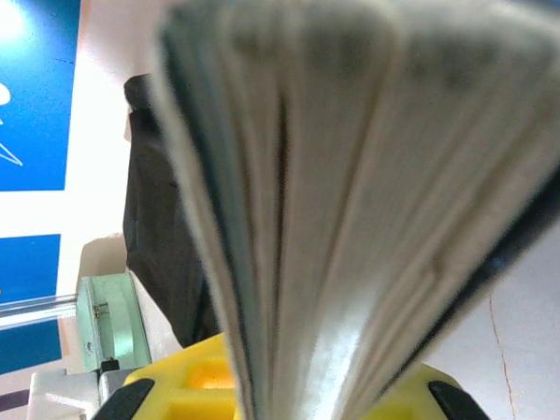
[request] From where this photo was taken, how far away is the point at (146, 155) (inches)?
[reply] 15.2 in
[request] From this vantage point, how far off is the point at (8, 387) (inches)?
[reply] 30.0 in
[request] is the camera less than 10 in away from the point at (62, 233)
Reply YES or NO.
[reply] NO
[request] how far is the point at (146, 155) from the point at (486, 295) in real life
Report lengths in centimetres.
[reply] 33.3 cm
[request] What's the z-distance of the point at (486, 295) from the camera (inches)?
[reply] 7.6 in
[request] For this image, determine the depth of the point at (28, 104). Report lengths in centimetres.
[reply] 49.8 cm
